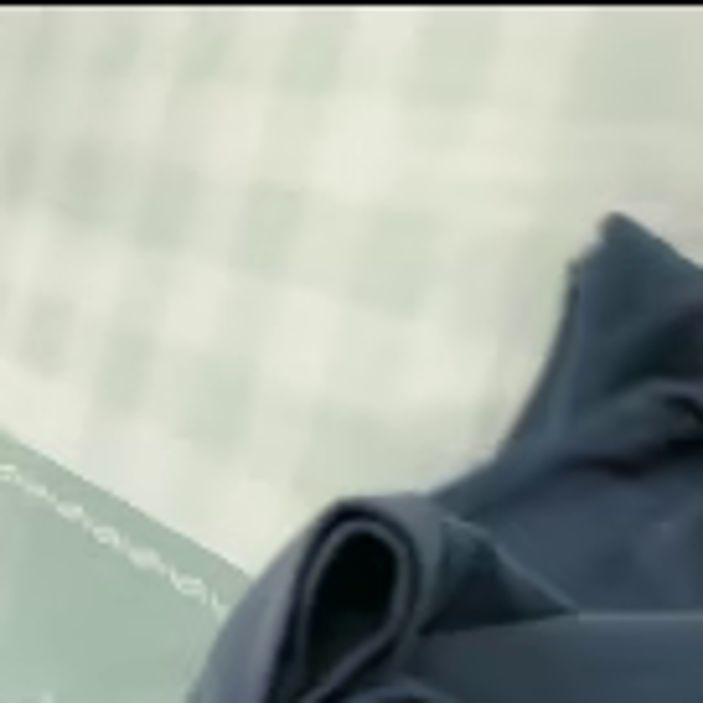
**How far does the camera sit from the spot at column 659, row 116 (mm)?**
Estimated at 397 mm.

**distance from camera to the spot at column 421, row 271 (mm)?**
Around 454 mm.

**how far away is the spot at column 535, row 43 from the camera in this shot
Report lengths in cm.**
I'd estimate 43.9 cm.

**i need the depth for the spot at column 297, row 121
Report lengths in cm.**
I'd say 52.3 cm.

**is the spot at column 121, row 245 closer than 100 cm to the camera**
yes

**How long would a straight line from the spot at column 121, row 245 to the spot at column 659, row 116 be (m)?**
roughly 0.298 m

